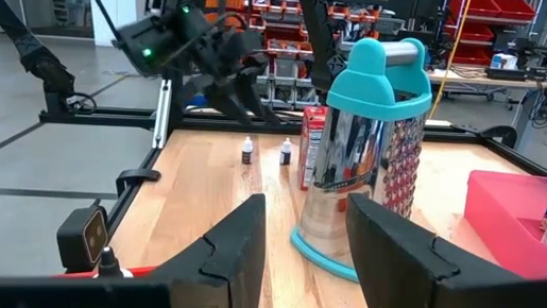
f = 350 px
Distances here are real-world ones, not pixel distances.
pixel (164,211) to pixel (53,132) straight line	292 cm.
pixel (236,211) distance from viewpoint	9 cm.
pixel (61,209) compared to pixel (164,211), nearer	Pixel (164,211).
